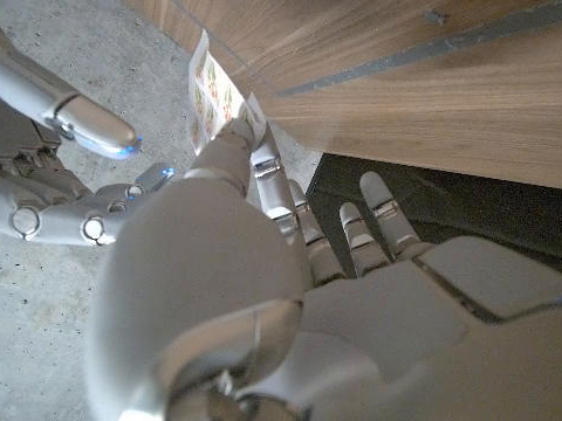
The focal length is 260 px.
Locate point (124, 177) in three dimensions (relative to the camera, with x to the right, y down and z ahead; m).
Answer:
(-0.412, -0.081, 0.727)

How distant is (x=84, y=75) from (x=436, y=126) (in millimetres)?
765

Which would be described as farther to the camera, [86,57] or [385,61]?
[86,57]

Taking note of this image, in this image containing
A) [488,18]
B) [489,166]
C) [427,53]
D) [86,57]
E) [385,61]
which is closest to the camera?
[488,18]

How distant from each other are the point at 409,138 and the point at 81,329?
0.95m

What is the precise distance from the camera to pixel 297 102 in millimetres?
586

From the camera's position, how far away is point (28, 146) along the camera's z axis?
0.18 metres

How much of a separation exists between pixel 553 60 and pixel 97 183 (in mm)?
857

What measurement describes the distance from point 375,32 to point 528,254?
352 millimetres

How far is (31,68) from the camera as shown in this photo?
134 mm

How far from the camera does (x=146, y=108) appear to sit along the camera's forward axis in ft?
2.34

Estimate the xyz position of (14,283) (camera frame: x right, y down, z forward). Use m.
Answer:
(-0.653, 0.167, 0.685)

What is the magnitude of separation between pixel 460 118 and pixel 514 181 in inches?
6.86

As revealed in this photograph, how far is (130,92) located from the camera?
693 millimetres

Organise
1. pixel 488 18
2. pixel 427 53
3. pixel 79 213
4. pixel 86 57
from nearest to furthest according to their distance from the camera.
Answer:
pixel 79 213 → pixel 488 18 → pixel 427 53 → pixel 86 57

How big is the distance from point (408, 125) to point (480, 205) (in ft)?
0.60

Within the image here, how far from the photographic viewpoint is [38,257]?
692 millimetres

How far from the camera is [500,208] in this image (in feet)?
1.32

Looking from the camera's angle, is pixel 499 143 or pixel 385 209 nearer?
pixel 385 209

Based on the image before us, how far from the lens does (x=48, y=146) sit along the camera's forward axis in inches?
7.66

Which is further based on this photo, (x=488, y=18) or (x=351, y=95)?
(x=351, y=95)

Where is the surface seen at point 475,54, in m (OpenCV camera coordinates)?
(0.187, -0.137, 0.241)

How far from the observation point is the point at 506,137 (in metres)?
0.31
